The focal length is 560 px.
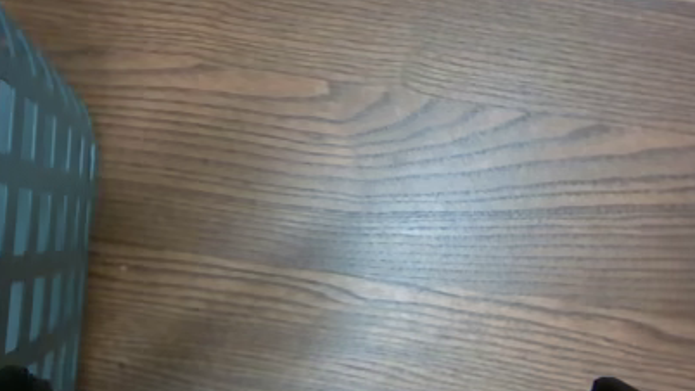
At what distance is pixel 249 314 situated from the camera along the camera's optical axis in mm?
348

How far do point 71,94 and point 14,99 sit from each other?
9.5cm

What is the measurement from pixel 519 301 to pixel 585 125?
124 millimetres

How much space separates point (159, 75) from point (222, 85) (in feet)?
0.13

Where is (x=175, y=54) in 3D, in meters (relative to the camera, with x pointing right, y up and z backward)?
(-0.111, 0.090, -0.355)

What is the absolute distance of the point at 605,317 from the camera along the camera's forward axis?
1.218 feet

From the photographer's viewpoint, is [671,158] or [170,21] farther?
[671,158]

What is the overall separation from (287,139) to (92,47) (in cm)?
13.8

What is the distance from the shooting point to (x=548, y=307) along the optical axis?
368 millimetres

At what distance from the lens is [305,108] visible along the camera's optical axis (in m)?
0.36

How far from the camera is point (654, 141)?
38.3cm

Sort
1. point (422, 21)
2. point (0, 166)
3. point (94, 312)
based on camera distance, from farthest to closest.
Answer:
point (422, 21) > point (94, 312) > point (0, 166)

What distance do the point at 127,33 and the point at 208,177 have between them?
0.11 m

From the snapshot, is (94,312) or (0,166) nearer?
(0,166)

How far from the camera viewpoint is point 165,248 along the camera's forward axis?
1.132 feet

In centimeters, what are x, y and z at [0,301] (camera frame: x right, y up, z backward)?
(-12.6, -3.9, -19.4)

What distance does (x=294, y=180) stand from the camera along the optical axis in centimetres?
35.7

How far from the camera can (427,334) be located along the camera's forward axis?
35.8cm

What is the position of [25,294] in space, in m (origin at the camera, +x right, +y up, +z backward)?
(-0.132, -0.041, -0.220)

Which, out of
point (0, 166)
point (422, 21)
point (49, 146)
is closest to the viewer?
point (0, 166)

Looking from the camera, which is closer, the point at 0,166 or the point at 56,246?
the point at 0,166

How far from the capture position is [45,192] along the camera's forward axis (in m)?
0.24

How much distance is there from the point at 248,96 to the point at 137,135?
7.4 centimetres
